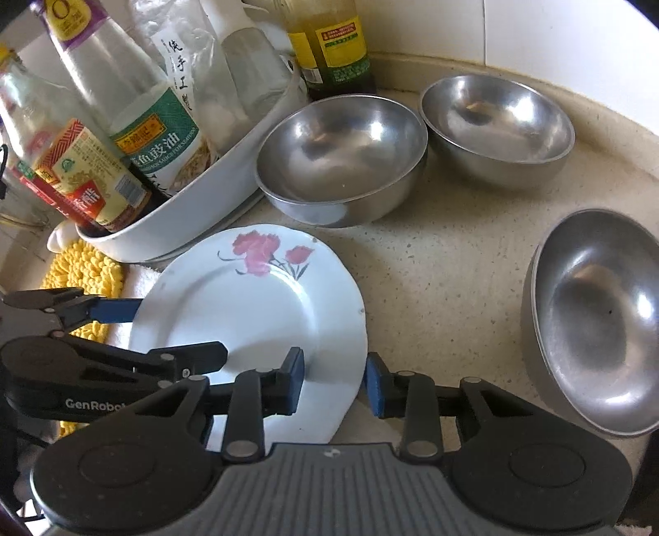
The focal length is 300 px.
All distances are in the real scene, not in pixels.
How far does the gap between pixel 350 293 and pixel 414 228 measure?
7.2 centimetres

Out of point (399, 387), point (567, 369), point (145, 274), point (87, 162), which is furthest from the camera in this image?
point (145, 274)

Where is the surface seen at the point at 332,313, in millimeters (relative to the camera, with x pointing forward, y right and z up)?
(176, 0, -17)

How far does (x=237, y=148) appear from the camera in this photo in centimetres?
19.9

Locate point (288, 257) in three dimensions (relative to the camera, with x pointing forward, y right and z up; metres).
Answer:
(0.202, -0.029, 0.018)

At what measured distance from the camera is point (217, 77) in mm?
191

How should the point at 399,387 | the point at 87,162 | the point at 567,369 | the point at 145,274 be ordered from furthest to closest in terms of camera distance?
the point at 145,274
the point at 87,162
the point at 567,369
the point at 399,387

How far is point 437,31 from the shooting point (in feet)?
0.69

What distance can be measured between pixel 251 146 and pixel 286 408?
0.19m

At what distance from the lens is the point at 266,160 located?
0.20 m

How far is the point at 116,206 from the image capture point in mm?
195

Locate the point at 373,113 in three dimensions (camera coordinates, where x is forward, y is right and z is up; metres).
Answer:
(0.203, 0.031, 0.129)

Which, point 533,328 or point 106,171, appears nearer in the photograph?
point 533,328

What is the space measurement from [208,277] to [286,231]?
0.07m

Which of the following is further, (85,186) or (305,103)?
(305,103)

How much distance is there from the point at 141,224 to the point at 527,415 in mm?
250

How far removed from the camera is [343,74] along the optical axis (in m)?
0.24

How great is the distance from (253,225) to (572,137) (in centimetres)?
24.7

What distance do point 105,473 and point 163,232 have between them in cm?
21.0

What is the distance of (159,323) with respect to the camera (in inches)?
7.95

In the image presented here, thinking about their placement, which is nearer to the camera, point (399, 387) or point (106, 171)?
point (399, 387)

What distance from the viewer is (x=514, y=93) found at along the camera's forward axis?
0.595 ft

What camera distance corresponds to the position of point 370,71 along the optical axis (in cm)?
25.6
